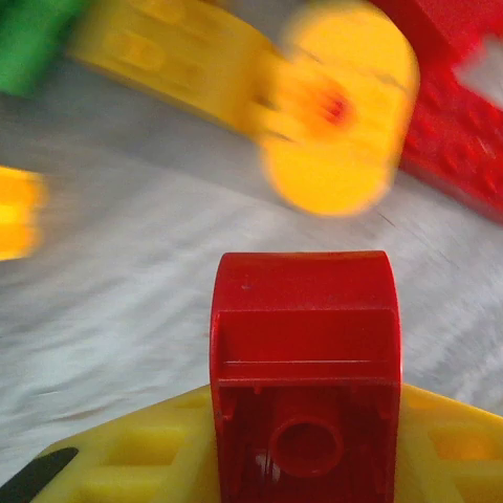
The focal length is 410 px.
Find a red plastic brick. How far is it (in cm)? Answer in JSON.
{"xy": [306, 330], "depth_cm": 6.5}
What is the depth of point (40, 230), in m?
0.150
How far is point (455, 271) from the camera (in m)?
0.163
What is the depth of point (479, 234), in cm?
16.2
